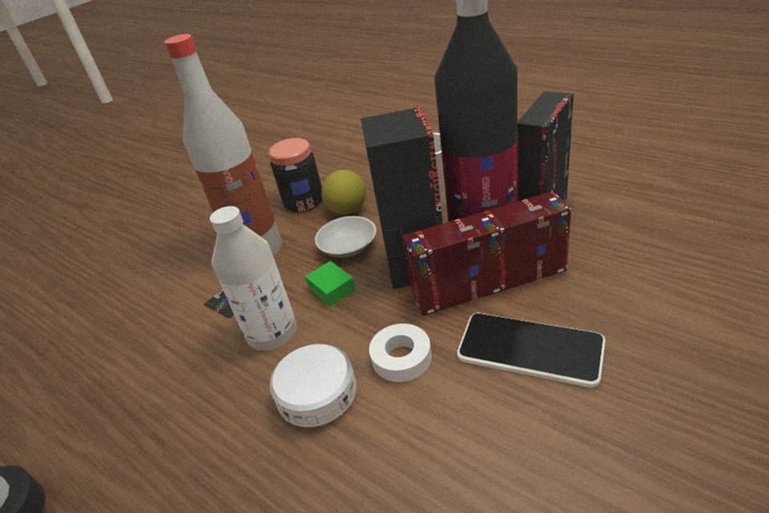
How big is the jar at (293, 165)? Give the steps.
Physical span ≈ 11.1 cm
Endpoints: (286, 140), (306, 211)
Apparent span = √((306 - 286)² + (211 - 140)²) = 74 px
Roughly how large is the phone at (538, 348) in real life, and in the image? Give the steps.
Physical span ≈ 14.1 cm
Endpoints: (464, 334), (601, 361)
Apparent span = √((601 - 464)² + (361 - 334)²) = 140 px
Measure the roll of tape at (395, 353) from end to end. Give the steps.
Physical span ≈ 6.3 cm
Endpoints: (372, 359), (429, 345)
Apparent span = √((429 - 372)² + (359 - 345)²) = 59 px
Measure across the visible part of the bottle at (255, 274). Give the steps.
Physical span ≈ 6.1 cm
Endpoints: (222, 289), (276, 266)
Apparent span = √((276 - 222)² + (289 - 266)²) = 59 px
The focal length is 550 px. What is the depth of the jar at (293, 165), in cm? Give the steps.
Depth = focal length · physical span / apparent span = 550 · 11.1 / 74 = 82.5 cm
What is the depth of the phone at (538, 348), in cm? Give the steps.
Depth = focal length · physical span / apparent span = 550 · 14.1 / 140 = 55.4 cm
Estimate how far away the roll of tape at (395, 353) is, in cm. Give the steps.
Depth = focal length · physical span / apparent span = 550 · 6.3 / 59 = 58.7 cm
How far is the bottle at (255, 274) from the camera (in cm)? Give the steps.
Depth = focal length · physical span / apparent span = 550 · 6.1 / 59 = 56.9 cm
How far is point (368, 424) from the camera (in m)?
0.538
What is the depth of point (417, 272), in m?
0.600
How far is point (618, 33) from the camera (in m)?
1.245
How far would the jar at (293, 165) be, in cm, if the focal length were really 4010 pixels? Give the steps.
Depth = focal length · physical span / apparent span = 4010 · 11.1 / 74 = 601.5 cm
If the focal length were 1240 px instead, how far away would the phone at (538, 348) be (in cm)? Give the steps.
Depth = focal length · physical span / apparent span = 1240 · 14.1 / 140 = 124.9 cm
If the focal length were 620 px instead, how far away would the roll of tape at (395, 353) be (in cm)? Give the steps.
Depth = focal length · physical span / apparent span = 620 · 6.3 / 59 = 66.2 cm
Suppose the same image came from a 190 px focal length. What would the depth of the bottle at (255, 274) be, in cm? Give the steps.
Depth = focal length · physical span / apparent span = 190 · 6.1 / 59 = 19.6 cm
